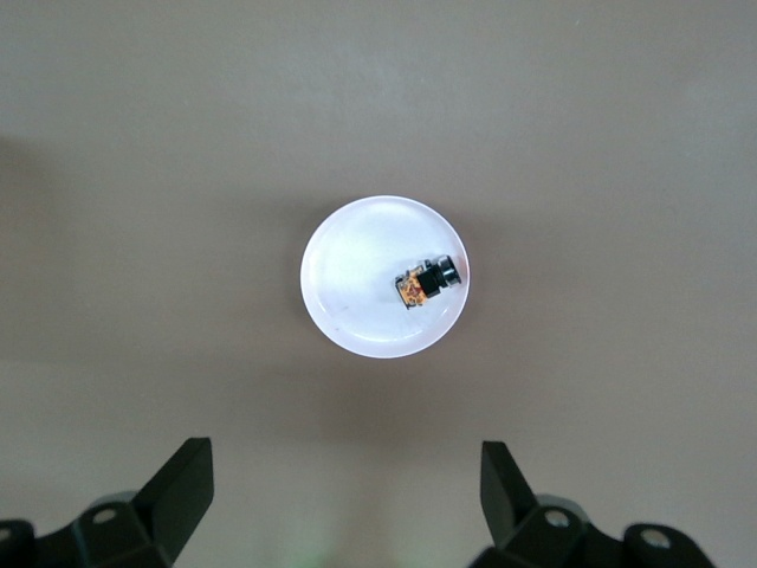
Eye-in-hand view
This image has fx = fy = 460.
So the gripper opens to 10 inches. Is the plate at (356,285) too wide for it?
Answer:
No
the move from the orange switch at (425,283) to the plate at (356,285) in camera left/right, up/down, forward/back?
Answer:
Left by 2.9 inches, down by 0.1 inches and forward by 1.2 inches
